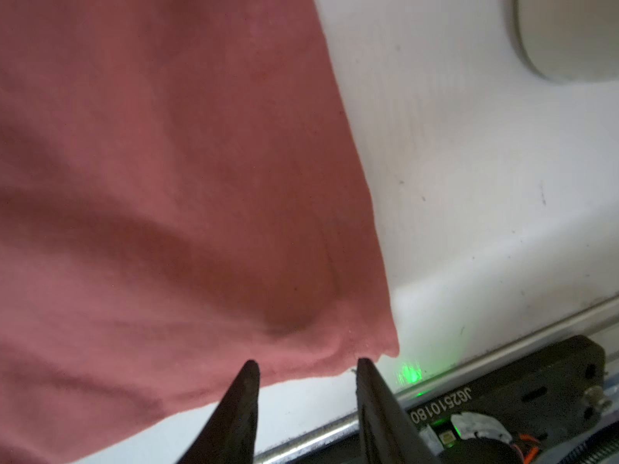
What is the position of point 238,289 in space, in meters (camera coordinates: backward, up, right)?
(-0.109, -0.023, -0.030)

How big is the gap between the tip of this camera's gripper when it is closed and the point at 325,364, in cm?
3.8

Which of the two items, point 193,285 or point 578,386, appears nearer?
point 193,285

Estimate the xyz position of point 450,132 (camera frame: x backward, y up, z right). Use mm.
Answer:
(-101, 37, 55)

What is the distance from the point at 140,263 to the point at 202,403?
7.3 cm

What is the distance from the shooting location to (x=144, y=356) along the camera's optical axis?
0.112 metres

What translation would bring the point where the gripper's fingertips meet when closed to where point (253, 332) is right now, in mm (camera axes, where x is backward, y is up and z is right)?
(-22, 6, -23)

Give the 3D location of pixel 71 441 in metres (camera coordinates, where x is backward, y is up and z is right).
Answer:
(-0.119, -0.089, -0.108)

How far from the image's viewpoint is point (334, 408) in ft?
0.462

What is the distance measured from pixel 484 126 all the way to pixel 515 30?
0.031 metres

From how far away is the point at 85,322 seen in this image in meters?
0.101

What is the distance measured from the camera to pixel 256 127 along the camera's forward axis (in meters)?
0.089

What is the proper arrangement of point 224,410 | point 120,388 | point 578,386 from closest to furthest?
point 224,410, point 120,388, point 578,386

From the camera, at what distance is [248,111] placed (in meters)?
0.087

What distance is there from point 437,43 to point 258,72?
0.206 feet

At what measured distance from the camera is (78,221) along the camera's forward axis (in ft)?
0.290

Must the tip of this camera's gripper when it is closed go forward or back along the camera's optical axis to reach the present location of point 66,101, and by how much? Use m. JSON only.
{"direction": "back", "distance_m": 0.018}

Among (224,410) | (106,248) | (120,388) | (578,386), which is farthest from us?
(578,386)

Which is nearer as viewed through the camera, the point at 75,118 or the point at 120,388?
the point at 75,118

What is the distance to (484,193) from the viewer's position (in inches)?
4.39

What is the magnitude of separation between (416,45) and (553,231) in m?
0.105

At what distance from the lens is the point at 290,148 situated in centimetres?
9.3

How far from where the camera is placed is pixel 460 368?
0.148m

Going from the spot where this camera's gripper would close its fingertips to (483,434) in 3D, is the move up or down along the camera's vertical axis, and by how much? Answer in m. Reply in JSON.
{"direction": "down", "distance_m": 0.046}

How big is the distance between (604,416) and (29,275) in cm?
32.0

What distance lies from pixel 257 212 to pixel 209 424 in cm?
6.3
